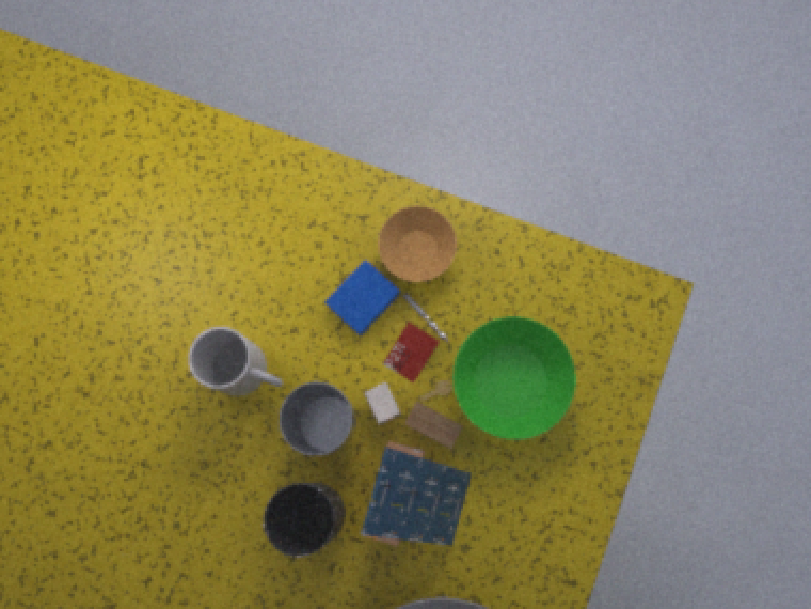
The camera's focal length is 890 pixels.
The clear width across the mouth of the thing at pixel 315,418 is 8.4 centimeters.
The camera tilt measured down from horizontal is 79 deg.
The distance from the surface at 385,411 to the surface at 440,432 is 7.8 centimeters.
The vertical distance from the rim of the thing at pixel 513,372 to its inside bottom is 5.3 centimeters.
